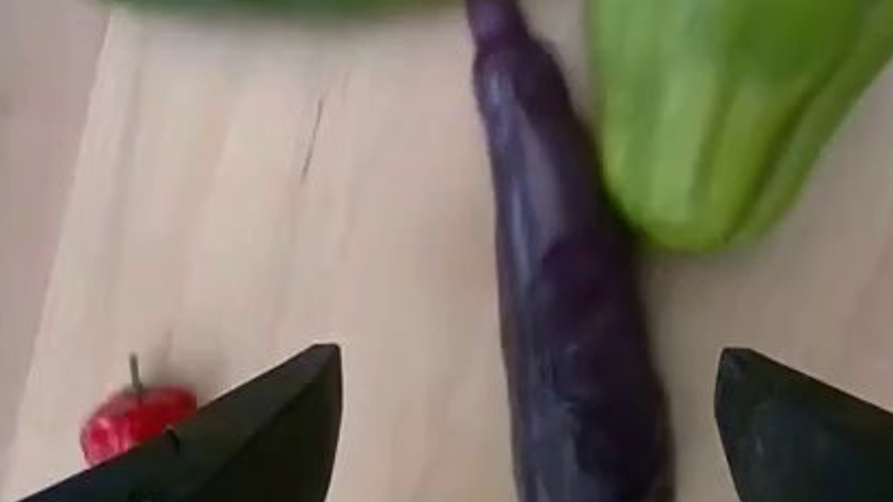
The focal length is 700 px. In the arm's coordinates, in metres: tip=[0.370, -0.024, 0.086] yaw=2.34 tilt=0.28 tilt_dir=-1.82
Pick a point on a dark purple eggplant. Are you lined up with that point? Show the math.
Dark purple eggplant: at (591, 418)
Where the gripper would land: (527, 307)
Gap right in the image ≈ 0.017 m
Gap up in the image ≈ -0.027 m
Image right, in the arm's axes = (cos(yaw), sin(yaw)) = (cos(2.34), sin(2.34)) = (-0.696, 0.718)
Image up, in the arm's axes = (-sin(yaw), cos(yaw)) = (-0.718, -0.696)
Move = gap right × image right + gap up × image up = 0.017 × (-0.696, 0.718) + (-0.027) × (-0.718, -0.696) = (0.008, 0.031) m
New position = tip + move = (0.370, -0.024) + (0.008, 0.031) = (0.378, 0.007) m
Distance to move = √(0.008² + 0.031²) = 0.032 m
Lined up (within 0.02 m)? 0.032 ≥ 0.02, so no
